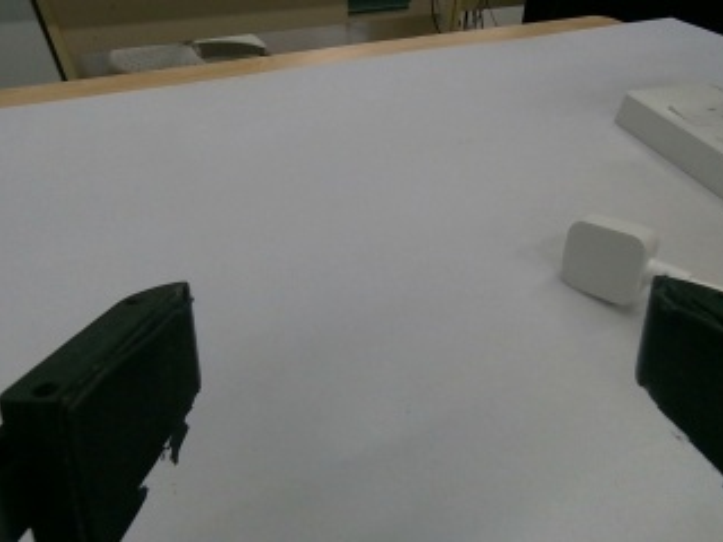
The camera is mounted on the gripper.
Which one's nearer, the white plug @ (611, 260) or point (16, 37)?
Of the white plug @ (611, 260) and point (16, 37), the shallower in depth is the white plug @ (611, 260).

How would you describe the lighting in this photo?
Dim and slightly grainy

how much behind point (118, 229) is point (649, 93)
The range offset of point (649, 93) beyond point (118, 229) is 3.9 inches.

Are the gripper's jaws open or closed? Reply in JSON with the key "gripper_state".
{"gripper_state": "open"}

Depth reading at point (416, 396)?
Point (416, 396) appears at a camera distance of 7.6 inches.

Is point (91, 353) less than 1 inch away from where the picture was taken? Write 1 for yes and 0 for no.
0

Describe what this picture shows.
Two dark gripper jaws reach over a white-covered table that has a small white plug-like block with a cord and a white rectangular object on its right side.

